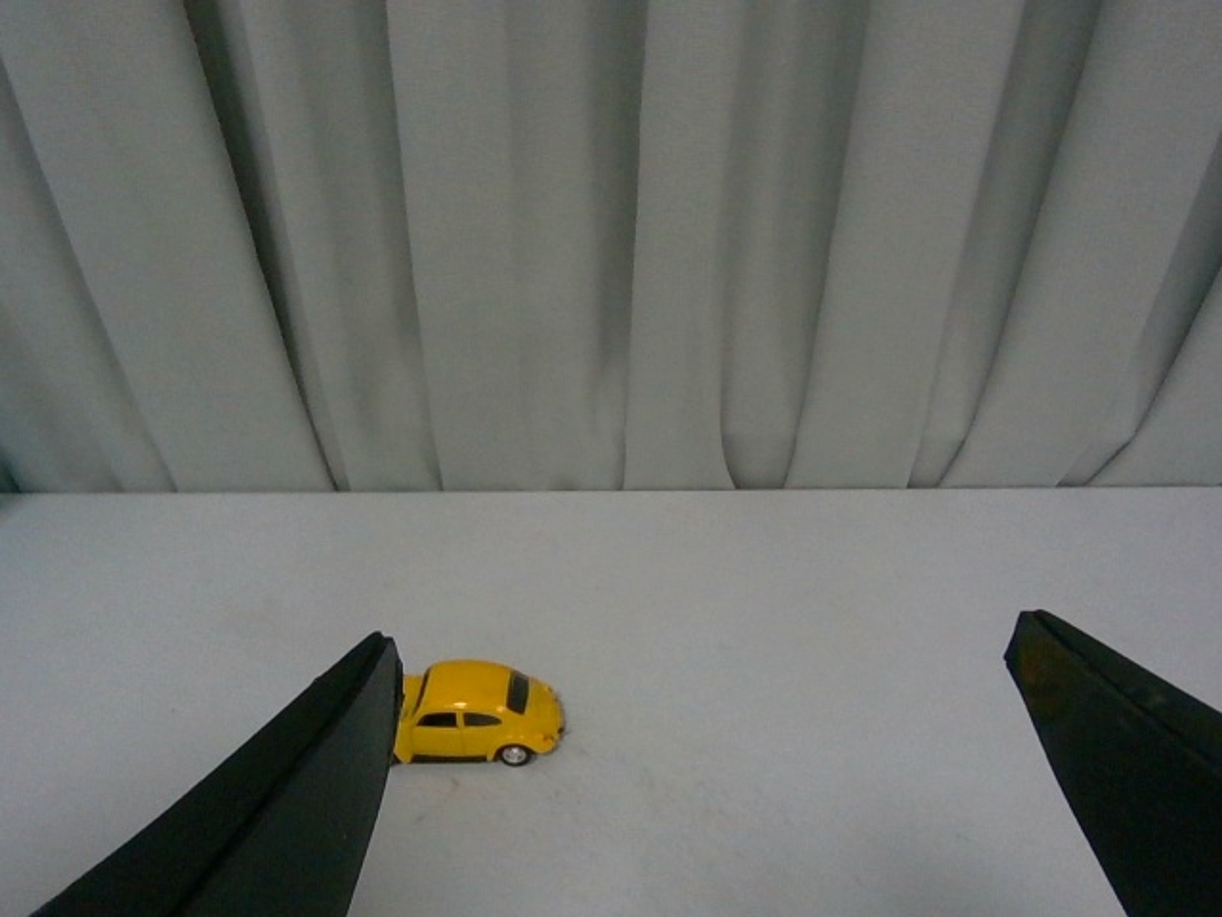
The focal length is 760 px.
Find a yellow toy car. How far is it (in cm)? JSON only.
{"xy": [484, 713], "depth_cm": 37.7}
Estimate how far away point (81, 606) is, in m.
0.519
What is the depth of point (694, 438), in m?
0.590
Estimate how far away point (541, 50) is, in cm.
43.5
